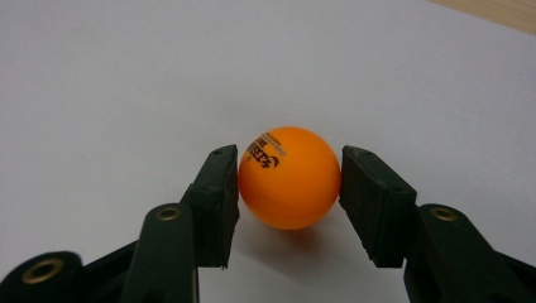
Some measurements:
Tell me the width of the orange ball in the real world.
about 3.2 centimeters
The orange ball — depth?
about 8.1 centimeters
